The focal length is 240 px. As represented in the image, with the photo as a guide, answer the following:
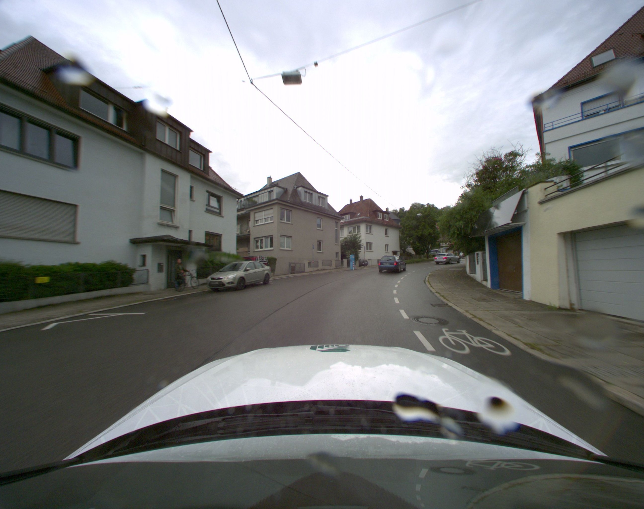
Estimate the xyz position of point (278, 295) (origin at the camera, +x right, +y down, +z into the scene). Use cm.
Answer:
(-192, 164, 955)

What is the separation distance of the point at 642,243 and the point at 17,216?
18.0m

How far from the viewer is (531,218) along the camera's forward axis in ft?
24.7

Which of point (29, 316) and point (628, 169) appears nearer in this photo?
point (628, 169)

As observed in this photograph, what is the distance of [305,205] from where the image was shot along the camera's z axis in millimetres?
29558

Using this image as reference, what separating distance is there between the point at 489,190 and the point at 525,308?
7619 mm

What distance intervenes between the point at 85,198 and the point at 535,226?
1735 centimetres

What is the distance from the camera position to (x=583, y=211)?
18.8ft

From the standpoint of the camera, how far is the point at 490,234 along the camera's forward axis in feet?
33.9

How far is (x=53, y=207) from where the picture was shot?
9.69 meters

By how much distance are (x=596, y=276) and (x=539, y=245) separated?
1554 millimetres

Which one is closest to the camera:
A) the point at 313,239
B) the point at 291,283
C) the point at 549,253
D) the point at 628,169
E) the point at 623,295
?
the point at 628,169

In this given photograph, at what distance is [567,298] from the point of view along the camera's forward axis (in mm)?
6370

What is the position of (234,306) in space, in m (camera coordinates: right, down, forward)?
(-2.93, 1.67, 7.66)

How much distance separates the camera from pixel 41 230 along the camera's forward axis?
9351 mm

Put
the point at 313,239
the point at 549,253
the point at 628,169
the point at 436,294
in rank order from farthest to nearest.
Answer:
the point at 313,239
the point at 436,294
the point at 549,253
the point at 628,169

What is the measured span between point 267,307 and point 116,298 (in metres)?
7.77

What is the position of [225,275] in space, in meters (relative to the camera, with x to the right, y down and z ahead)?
(-4.92, 1.10, 11.81)

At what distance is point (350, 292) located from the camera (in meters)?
9.82

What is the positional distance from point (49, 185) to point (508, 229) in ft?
58.0

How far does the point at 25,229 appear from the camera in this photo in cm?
894

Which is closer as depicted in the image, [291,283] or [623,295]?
[623,295]

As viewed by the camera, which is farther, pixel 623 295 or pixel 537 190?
pixel 537 190
